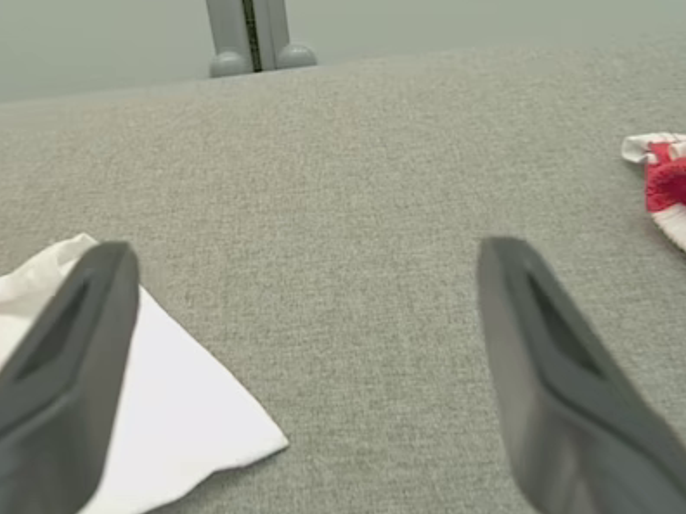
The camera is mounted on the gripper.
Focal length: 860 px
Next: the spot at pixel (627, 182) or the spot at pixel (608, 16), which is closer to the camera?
spot at pixel (627, 182)
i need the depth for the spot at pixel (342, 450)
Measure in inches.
10.1
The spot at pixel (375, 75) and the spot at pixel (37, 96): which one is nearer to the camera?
spot at pixel (375, 75)
